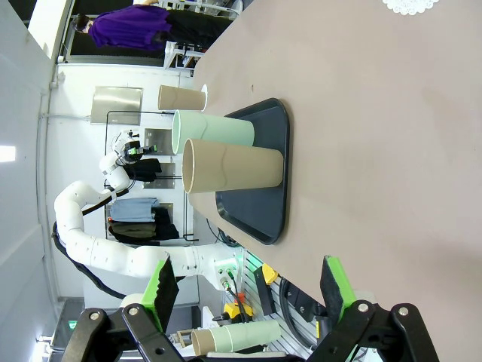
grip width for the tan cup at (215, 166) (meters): 0.069
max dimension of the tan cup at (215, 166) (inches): 6.7
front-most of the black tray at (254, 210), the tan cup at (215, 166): tan cup
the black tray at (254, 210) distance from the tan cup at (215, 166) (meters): 0.189
